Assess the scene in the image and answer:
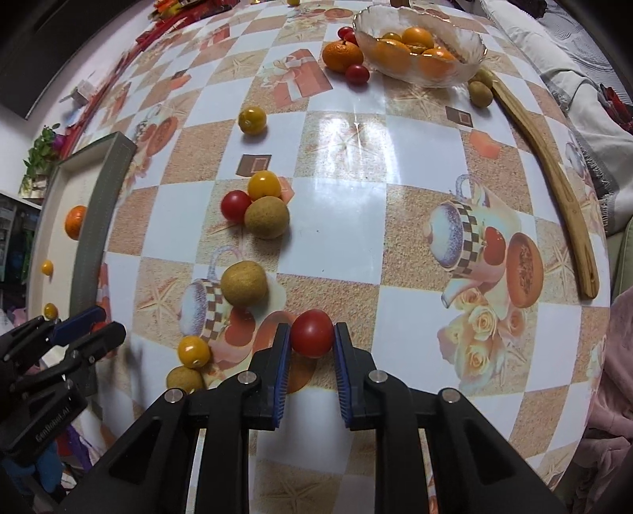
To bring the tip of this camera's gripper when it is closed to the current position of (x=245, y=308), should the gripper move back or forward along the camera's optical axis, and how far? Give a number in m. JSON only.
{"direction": "forward", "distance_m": 0.021}

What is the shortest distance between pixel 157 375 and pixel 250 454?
0.312ft

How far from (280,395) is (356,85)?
0.228 metres

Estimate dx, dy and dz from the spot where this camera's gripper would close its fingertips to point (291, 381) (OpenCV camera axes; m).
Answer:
(-0.013, 0.032, 0.009)

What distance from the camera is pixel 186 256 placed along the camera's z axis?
6.44 inches

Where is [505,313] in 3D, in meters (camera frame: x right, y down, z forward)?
(0.129, 0.029, 0.121)

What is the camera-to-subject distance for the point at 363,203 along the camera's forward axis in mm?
148

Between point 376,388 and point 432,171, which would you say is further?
point 432,171

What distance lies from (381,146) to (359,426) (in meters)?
0.167

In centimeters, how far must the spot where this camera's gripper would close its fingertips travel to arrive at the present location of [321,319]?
2.1

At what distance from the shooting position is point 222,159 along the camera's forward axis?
0.173 m

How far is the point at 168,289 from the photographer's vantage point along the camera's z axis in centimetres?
16.2

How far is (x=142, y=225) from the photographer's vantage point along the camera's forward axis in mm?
178

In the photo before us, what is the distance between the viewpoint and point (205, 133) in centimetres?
18.2

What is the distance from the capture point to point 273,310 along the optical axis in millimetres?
147

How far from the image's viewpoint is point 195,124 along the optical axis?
187 mm

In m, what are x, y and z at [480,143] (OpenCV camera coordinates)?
(0.137, -0.102, 0.141)

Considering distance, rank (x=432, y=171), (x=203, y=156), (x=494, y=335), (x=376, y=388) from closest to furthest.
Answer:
1. (x=376, y=388)
2. (x=494, y=335)
3. (x=432, y=171)
4. (x=203, y=156)

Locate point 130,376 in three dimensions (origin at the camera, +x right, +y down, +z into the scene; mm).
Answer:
(-162, 96, 159)

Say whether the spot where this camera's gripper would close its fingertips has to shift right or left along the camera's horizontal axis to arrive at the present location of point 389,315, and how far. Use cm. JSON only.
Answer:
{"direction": "right", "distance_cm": 4.5}

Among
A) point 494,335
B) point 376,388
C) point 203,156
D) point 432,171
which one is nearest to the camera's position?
point 376,388

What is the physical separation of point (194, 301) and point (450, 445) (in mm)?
166

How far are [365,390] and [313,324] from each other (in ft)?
0.149

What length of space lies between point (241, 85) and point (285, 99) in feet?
0.208

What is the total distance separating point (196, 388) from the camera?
0.440ft

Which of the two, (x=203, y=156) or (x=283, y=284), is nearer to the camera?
(x=283, y=284)
